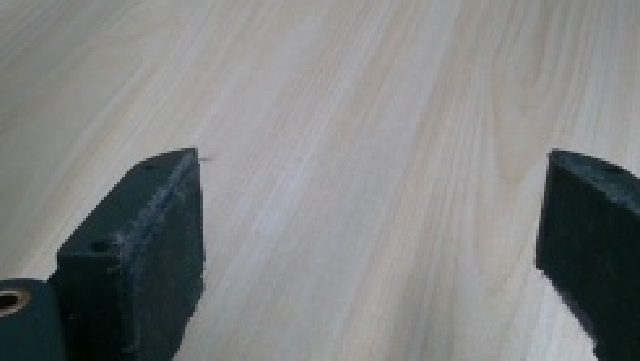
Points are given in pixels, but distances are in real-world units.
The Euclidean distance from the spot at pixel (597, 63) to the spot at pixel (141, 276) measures 0.218 metres.
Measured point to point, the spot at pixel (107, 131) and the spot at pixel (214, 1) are 0.091 metres apart.
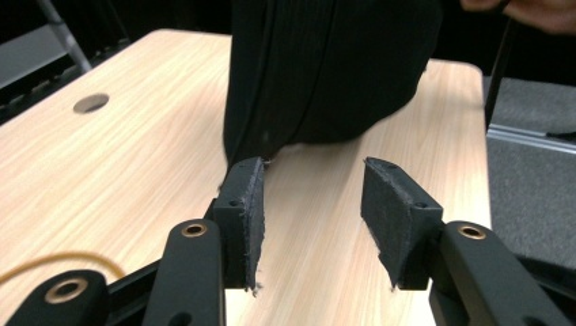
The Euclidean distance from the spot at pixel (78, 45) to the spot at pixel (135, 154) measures 1.633 metres.
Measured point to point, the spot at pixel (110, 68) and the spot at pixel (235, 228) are 0.552 metres apart.
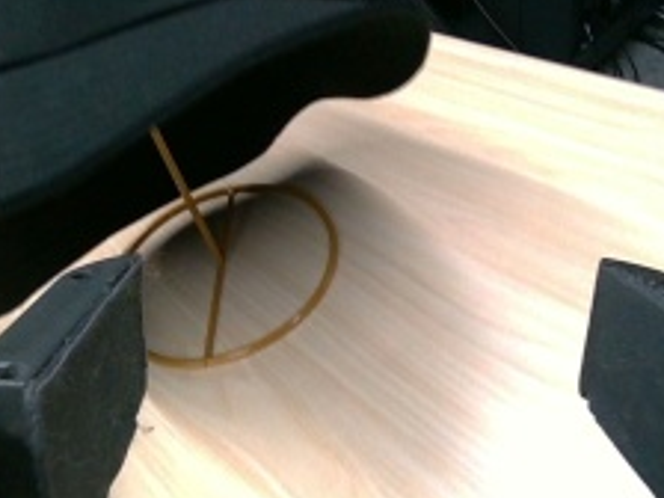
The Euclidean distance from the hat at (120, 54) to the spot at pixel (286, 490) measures 0.217 metres.
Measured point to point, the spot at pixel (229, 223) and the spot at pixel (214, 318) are 0.087 metres apart.
